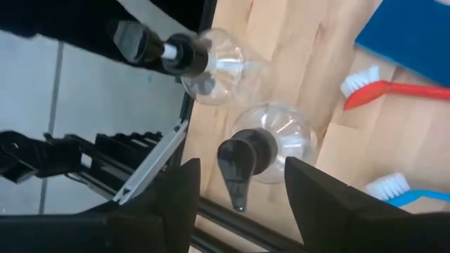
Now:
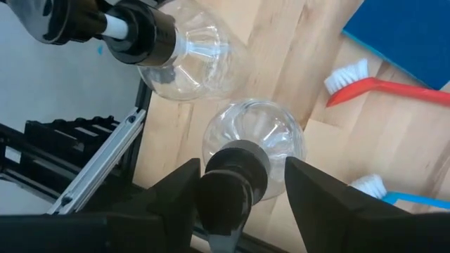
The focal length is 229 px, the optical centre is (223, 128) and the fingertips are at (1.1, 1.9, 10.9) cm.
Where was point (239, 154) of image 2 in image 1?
[253, 131]
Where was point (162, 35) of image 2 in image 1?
[198, 56]
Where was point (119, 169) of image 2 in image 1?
[165, 173]
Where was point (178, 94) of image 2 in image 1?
[212, 100]
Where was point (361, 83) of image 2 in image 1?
[372, 86]
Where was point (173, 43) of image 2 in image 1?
[206, 61]
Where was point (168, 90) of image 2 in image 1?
[205, 96]
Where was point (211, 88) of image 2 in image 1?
[238, 95]
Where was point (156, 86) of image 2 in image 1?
[196, 94]
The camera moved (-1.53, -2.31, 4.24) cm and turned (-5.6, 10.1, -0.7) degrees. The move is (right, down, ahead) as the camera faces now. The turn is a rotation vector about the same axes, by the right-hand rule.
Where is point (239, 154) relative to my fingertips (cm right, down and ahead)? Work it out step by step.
Match in image 1: (253, 131)
Lens distortion: small
Corrected for the turn = (253, 131) rotated by (5.6, -10.1, 0.7) degrees = (213, 109)
Parallax in y = 109 − 154 = -45 px
Pixels from centre = 109 − 128 = -19 px
Depth = (focal length × move down − pixels from centre × move ahead) ÷ parallax = (229 × (-2.31) − (-19) × 4.24) ÷ (-45) = (-528.99 − (-80.56)) ÷ (-45) = -448.43 ÷ (-45) = 10.0 cm
Right of the camera = (x − centre x) × depth ÷ focal length = (239 − 223) × 10.0 ÷ 229 = 0.7 cm
Down from the camera = (y − centre y) × depth ÷ focal length = (154 − 128) × 10.0 ÷ 229 = 1.1 cm
Offset = (right, down, depth) − fingertips = (0.7, 1.1, 10.0) − (1.1, 1.9, 10.9) = (-0.4, -0.8, -0.9) cm
Between the fingers? yes
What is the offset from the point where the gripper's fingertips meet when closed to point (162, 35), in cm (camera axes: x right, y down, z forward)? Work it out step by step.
Match in image 1: (198, 56)
Lens distortion: small
Corrected for the turn = (198, 56) rotated by (5.6, -10.1, 0.7) degrees = (155, 27)
Parallax in y = 27 − 35 = -8 px, too small to triangulate
Depth ≈ 11.0 cm
Right of the camera = (x − centre x) × depth ÷ focal length = (162 − 223) × 11.0 ÷ 229 = -2.9 cm
Down from the camera = (y − centre y) × depth ÷ focal length = (35 − 128) × 11.0 ÷ 229 = -4.5 cm
Offset = (right, down, depth) − fingertips = (-2.9, -4.5, 11.0) − (1.1, 1.9, 10.9) = (-4.0, -6.4, 0.1) cm
Between the fingers? no
